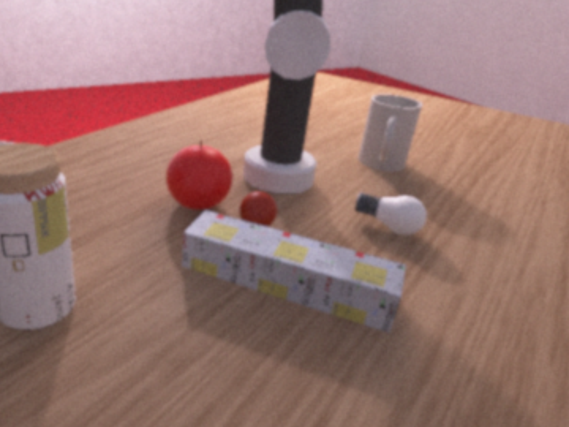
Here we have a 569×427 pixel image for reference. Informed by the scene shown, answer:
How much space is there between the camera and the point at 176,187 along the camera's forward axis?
53.1 cm

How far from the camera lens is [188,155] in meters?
0.532

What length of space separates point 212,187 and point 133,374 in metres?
0.242

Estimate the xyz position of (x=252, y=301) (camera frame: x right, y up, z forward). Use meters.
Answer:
(-0.030, -0.080, 0.437)

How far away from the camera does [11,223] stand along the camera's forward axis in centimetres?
30.5

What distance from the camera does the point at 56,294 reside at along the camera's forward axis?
1.159 feet

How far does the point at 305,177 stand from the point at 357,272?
0.228 meters

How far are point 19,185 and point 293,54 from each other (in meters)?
0.356

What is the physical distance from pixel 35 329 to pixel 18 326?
0.015 meters

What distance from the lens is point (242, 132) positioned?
82.7cm

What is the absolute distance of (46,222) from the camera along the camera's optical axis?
321mm

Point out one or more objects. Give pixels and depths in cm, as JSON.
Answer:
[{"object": "box", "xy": [296, 269], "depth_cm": 42.8}, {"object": "jar", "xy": [24, 233], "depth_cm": 31.2}, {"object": "bulb", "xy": [394, 212], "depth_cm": 56.3}, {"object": "ball", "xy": [258, 209], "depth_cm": 52.1}]

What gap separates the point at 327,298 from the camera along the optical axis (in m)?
0.432

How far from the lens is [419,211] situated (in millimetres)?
560

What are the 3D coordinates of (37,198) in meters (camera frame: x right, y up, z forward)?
(-0.170, 0.010, 0.308)
